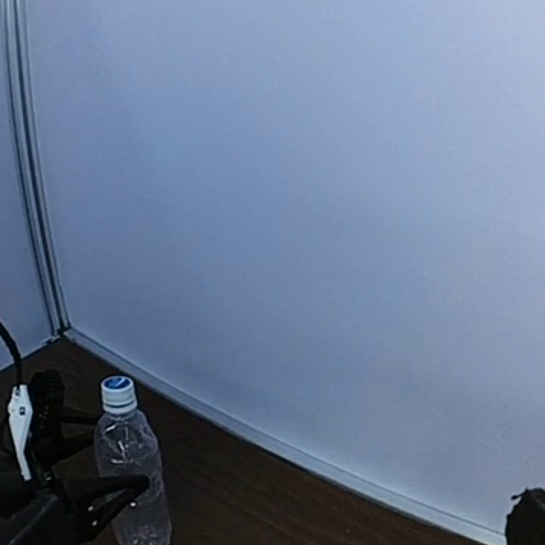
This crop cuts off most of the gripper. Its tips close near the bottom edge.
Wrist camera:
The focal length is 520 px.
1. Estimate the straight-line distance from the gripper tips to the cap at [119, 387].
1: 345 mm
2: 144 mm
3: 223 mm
1: 345 mm
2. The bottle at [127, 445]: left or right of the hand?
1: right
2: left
2: left
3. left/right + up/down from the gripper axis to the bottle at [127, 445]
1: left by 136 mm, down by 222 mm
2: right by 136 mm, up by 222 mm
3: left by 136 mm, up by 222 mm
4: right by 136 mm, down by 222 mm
1: left by 136 mm, down by 222 mm
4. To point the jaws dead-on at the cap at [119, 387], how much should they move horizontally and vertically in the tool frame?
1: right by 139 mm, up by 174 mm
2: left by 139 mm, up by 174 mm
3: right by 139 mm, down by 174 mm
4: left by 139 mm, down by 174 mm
4: left by 139 mm, down by 174 mm
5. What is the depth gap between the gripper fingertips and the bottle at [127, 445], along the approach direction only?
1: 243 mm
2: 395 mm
1: 243 mm
